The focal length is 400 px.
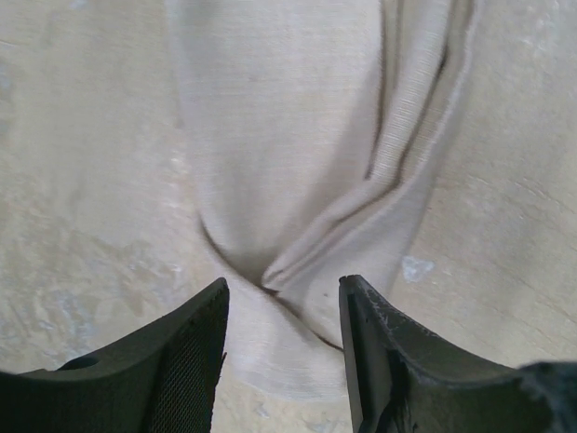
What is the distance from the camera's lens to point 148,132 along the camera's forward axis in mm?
209

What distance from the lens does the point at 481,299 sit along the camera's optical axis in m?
0.215

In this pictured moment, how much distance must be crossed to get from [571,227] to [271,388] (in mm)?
189

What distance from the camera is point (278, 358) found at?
22.9cm

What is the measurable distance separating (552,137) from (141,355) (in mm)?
202

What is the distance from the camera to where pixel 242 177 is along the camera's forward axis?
0.681 ft

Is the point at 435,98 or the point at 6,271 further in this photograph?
the point at 6,271

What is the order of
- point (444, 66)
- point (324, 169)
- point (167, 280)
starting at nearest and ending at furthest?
point (444, 66) < point (324, 169) < point (167, 280)

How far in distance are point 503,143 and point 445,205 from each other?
4.1 cm

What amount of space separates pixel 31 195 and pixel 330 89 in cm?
17.3

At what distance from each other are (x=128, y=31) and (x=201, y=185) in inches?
3.19

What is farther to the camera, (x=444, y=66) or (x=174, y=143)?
(x=174, y=143)

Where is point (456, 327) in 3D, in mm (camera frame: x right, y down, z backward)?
(96, 63, -222)

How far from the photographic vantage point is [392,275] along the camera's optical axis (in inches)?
8.53

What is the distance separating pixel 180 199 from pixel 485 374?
182 mm

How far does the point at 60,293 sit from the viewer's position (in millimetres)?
243

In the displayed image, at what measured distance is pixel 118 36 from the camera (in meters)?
0.197

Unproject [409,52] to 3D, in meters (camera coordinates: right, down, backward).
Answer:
(0.055, -0.074, -0.176)

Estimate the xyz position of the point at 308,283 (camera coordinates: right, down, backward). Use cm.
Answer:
(1.1, 3.7, -22.0)

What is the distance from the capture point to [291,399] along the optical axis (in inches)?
9.46

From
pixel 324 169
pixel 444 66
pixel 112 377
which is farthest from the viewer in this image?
pixel 324 169

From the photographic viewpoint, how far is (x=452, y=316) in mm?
220

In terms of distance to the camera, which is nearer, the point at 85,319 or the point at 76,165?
the point at 76,165
